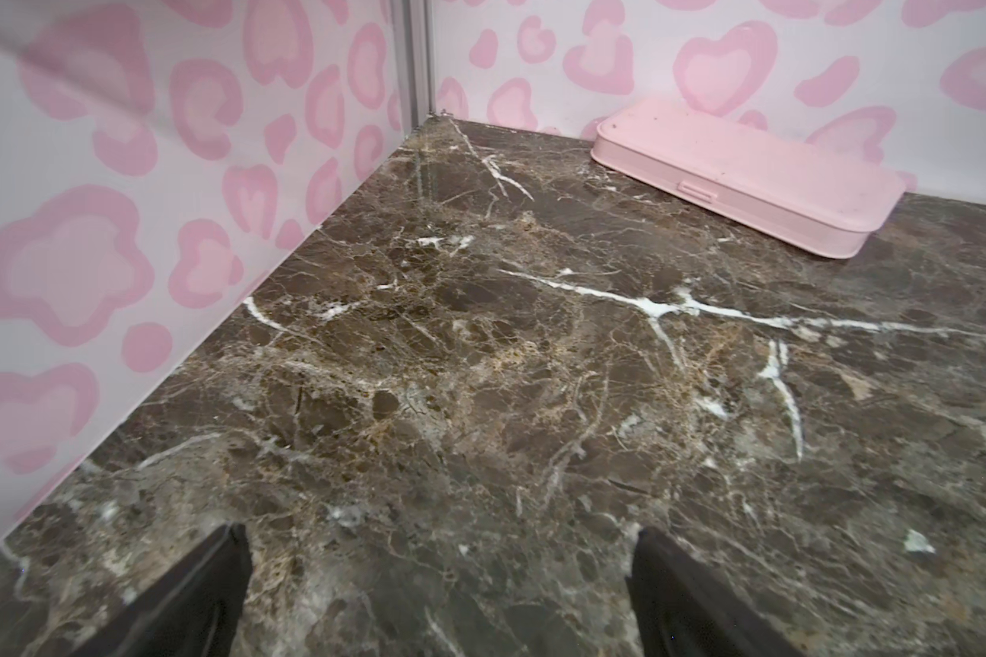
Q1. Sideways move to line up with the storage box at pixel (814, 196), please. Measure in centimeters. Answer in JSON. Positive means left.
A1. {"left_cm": -25.8}

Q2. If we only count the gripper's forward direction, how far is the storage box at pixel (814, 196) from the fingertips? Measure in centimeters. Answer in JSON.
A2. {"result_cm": 21.5}

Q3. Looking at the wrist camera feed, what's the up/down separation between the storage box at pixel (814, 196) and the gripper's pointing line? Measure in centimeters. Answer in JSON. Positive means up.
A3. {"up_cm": 3.6}

